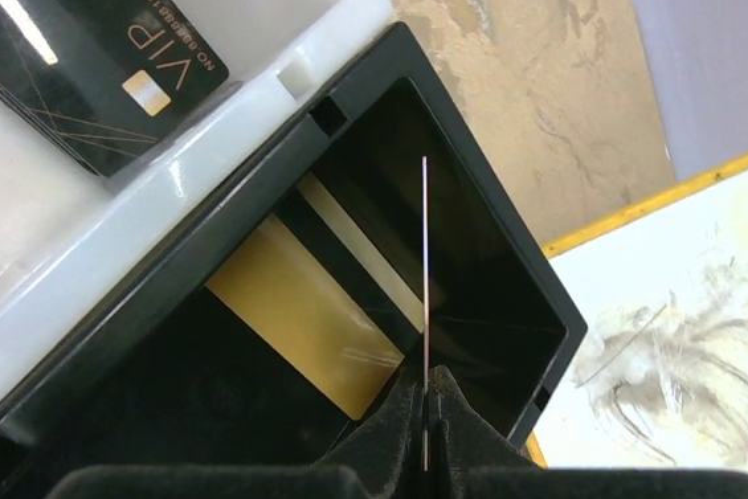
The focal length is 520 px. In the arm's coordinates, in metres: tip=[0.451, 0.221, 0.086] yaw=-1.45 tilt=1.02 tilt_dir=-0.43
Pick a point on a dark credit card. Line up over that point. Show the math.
Dark credit card: at (105, 74)
Going straight down, the gripper lands at: (315, 352)
Gap right in the picture ≈ -0.067 m
Gap up in the picture ≈ 0.087 m
Picture right, in the arm's axes = (cos(yaw), sin(yaw)) = (cos(-1.45), sin(-1.45)) = (0.121, -0.993)
Picture up, in the arm's axes = (-sin(yaw), cos(yaw)) = (0.993, 0.121)
Move = gap right × picture right + gap up × picture up = -0.067 × (0.121, -0.993) + 0.087 × (0.993, 0.121) = (0.078, 0.077) m
Goal = tip + move = (0.451, 0.221) + (0.078, 0.077) = (0.529, 0.298) m
Length of the move = √(0.078² + 0.077²) = 0.110 m
Lined up already (within 0.02 m)? 0.110 ≥ 0.02, so no
